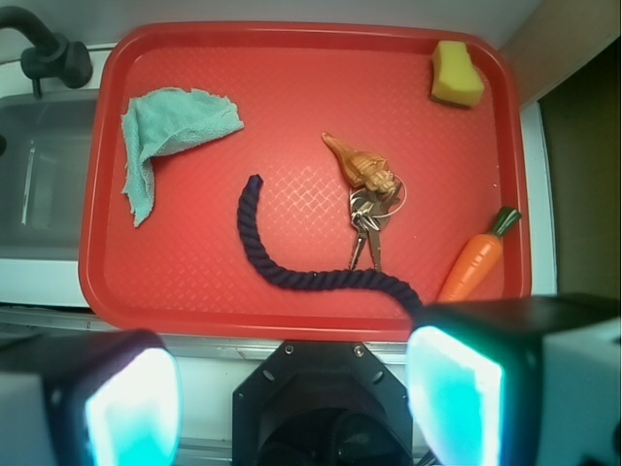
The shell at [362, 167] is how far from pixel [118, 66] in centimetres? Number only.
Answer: 25.7
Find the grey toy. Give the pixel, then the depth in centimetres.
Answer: No grey toy visible
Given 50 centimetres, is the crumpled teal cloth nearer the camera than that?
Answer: Yes
